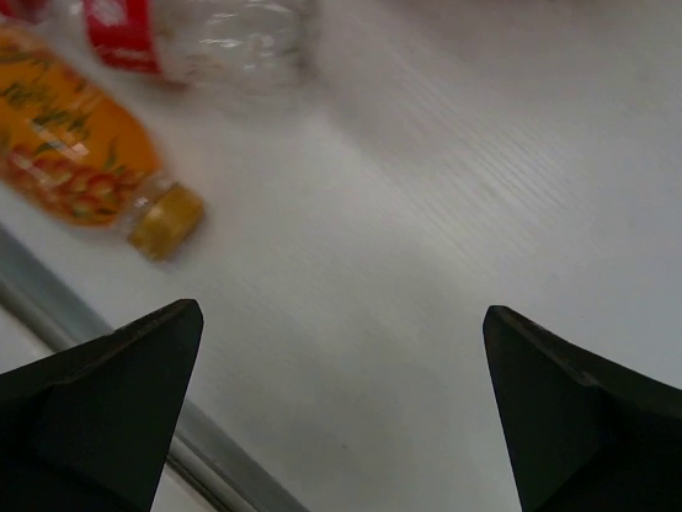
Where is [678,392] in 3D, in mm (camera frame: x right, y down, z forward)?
(57, 23, 78)

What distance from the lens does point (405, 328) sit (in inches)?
10.26

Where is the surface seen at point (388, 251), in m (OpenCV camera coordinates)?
(0.026, -0.002, 0.261)

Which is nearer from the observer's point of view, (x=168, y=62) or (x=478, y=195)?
(x=168, y=62)

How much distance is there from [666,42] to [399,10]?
143 millimetres

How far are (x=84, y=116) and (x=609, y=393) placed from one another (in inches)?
9.04

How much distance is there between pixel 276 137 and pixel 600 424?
22.5 cm

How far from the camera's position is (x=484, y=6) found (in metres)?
0.256

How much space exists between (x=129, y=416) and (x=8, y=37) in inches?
7.84

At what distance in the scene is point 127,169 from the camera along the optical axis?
0.748 ft

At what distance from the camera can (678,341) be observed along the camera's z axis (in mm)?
247

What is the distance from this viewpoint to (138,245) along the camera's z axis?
0.241 metres

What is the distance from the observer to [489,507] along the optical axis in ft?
0.843

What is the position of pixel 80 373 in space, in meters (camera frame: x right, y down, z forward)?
(-0.048, 0.022, 0.090)

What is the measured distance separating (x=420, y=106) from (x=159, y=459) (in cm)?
21.0

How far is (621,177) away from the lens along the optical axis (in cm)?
25.0

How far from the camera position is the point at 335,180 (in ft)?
0.865

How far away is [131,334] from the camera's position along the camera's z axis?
0.373 feet

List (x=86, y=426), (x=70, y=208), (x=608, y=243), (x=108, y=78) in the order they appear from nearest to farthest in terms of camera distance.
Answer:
(x=86, y=426) → (x=70, y=208) → (x=608, y=243) → (x=108, y=78)

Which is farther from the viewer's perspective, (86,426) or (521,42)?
(521,42)

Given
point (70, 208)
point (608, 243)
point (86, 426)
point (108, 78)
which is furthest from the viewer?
point (108, 78)

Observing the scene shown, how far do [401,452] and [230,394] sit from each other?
0.328 ft

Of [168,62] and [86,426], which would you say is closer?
[86,426]
